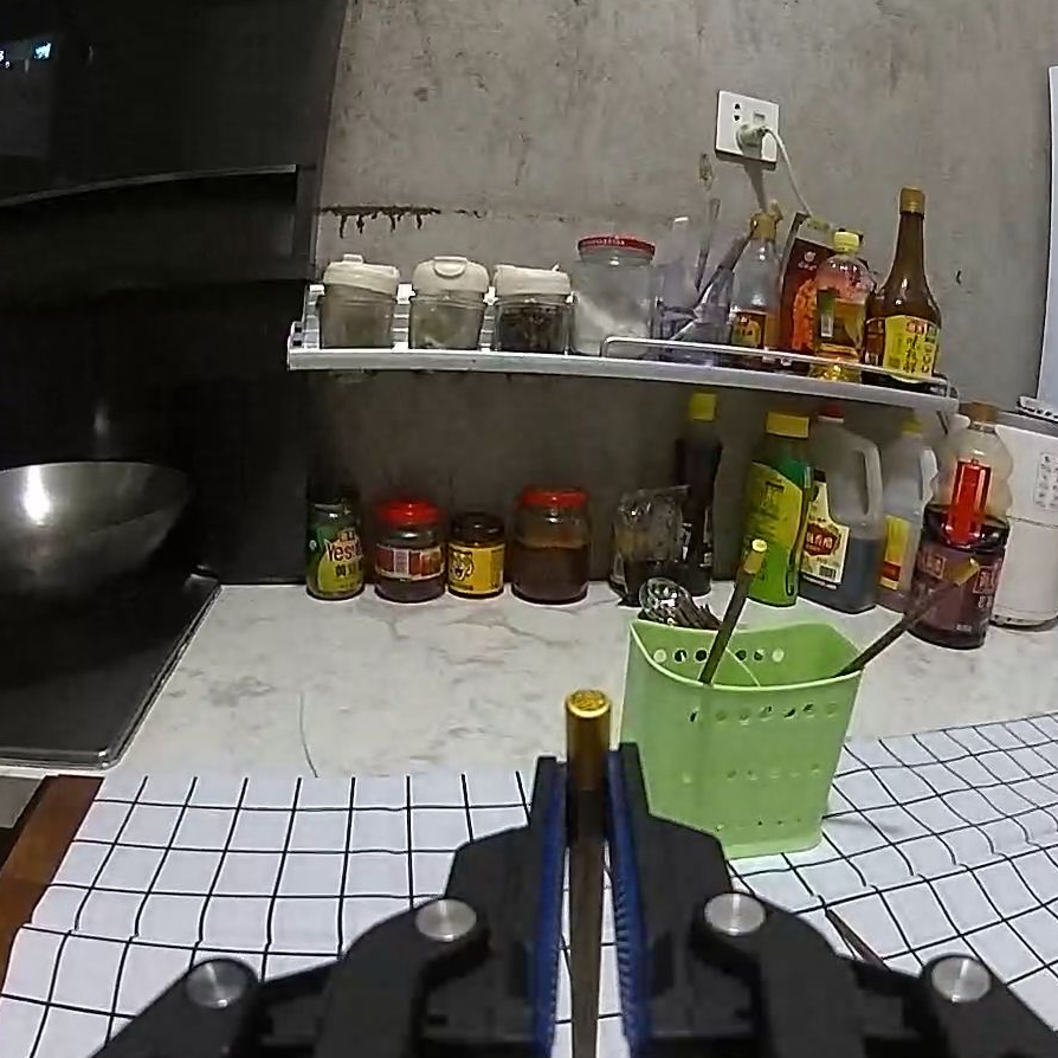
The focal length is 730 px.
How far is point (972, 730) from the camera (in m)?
0.624
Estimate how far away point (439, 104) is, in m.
0.706
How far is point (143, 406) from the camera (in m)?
0.729
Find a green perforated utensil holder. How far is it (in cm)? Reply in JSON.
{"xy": [741, 753], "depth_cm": 42.2}
